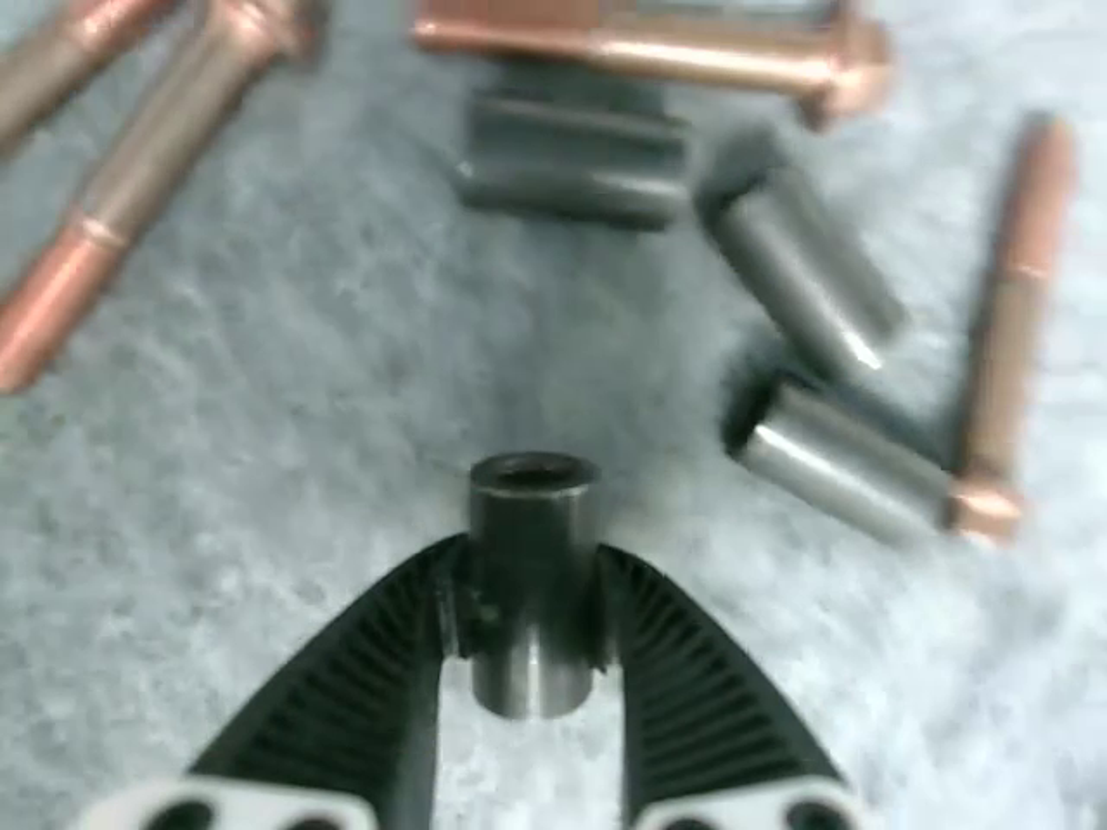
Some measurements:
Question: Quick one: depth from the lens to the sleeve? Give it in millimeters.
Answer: 105 millimeters.

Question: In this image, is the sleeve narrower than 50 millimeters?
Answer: Yes.

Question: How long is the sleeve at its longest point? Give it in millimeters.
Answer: 38 millimeters.

